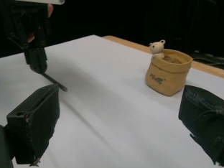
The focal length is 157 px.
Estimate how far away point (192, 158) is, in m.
0.217
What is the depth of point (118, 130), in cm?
26.2
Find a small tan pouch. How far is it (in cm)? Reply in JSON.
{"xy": [167, 72], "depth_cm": 30.5}
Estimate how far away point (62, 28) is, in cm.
119.1
